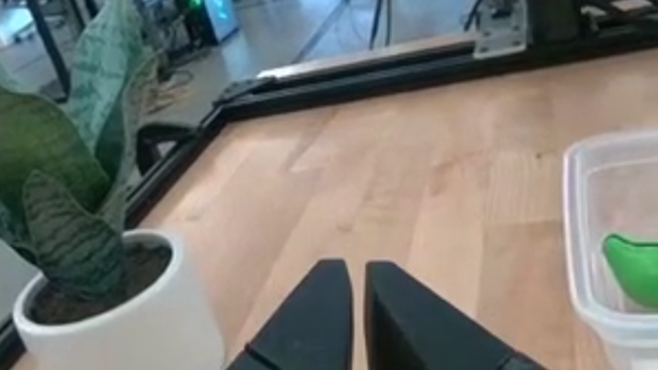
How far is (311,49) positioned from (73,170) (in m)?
3.900

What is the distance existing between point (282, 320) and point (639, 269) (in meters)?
0.306

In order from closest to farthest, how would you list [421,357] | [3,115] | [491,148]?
[421,357] → [3,115] → [491,148]

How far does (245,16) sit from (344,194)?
500.5cm

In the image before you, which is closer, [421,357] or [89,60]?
[421,357]

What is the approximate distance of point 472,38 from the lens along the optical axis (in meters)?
0.789

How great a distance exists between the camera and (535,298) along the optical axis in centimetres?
39.6

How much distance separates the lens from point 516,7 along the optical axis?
0.801 metres

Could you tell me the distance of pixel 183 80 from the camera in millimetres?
4483

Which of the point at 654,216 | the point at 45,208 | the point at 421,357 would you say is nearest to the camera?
the point at 421,357

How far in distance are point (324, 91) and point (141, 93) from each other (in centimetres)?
42.3

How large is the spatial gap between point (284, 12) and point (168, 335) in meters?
5.023

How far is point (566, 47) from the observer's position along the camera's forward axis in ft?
2.270

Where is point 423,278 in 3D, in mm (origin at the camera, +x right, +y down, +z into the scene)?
(57, 57, 442)

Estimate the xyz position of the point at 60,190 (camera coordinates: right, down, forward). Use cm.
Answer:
(-12.6, 0.3, 32.8)

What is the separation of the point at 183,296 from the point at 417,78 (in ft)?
1.433

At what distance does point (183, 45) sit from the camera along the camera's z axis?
5.067 m

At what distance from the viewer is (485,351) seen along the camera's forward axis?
76 mm

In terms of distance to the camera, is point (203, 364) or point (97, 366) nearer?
point (97, 366)

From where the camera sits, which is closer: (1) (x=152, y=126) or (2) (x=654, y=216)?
(2) (x=654, y=216)

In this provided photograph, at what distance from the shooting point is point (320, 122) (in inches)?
29.53

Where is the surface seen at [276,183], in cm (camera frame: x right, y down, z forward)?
(-4.8, -0.1, 63.6)

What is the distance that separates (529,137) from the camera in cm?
57.7
